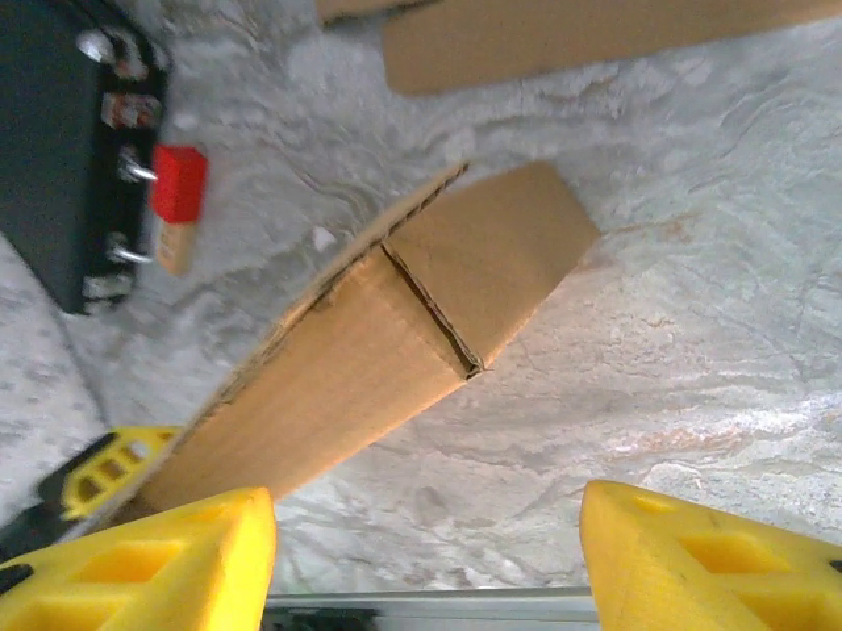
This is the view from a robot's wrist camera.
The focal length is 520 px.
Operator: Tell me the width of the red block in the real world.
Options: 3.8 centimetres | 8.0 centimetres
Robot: 3.8 centimetres
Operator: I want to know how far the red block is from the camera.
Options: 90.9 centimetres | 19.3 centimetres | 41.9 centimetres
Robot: 41.9 centimetres
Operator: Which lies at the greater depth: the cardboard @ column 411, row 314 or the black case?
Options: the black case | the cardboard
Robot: the black case
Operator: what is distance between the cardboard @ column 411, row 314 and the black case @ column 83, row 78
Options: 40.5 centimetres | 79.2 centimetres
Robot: 40.5 centimetres
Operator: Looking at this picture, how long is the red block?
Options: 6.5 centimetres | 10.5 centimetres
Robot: 6.5 centimetres
